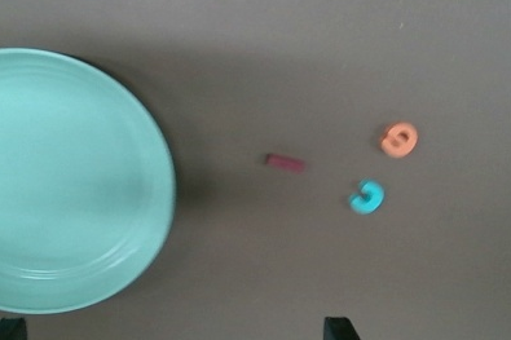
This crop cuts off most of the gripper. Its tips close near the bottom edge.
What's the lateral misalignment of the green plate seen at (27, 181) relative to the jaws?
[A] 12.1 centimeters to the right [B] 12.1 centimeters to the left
B
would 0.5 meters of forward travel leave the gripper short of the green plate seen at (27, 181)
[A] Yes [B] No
B
